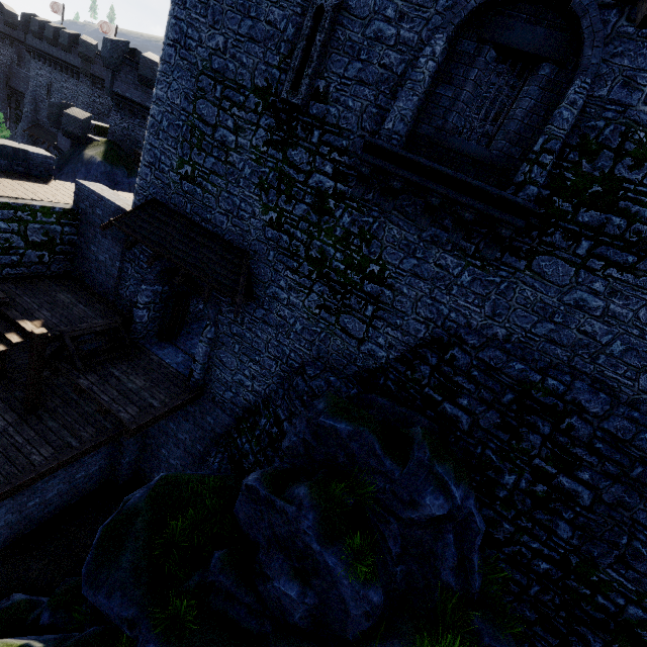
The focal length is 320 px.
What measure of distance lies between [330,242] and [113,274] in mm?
9206

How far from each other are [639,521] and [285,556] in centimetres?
794

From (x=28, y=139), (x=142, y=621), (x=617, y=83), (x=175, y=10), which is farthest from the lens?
(x=28, y=139)

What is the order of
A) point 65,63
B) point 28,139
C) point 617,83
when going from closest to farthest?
point 617,83, point 65,63, point 28,139

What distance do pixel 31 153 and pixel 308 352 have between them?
14428 mm

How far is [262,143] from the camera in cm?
941

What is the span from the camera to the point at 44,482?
36.2 ft

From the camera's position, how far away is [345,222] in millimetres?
8945

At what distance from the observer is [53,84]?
1501 inches

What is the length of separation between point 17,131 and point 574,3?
2291 inches

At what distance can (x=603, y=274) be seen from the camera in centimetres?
701

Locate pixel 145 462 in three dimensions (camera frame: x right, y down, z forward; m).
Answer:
(-7.98, 6.22, 14.48)

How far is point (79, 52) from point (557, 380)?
2018 inches

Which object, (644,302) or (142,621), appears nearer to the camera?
(644,302)

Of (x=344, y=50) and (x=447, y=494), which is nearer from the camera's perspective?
(x=447, y=494)

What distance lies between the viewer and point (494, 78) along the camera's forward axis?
37.3 ft

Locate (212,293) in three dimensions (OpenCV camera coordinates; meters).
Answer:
(-3.83, -1.03, 11.18)

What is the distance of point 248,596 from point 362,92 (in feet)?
40.6

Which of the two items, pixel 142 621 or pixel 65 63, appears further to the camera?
pixel 65 63

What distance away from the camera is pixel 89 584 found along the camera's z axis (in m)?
7.93

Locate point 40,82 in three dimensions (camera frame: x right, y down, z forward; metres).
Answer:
(-33.93, -28.95, 38.84)

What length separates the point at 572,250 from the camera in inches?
281

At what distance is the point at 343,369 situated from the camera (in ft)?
32.4
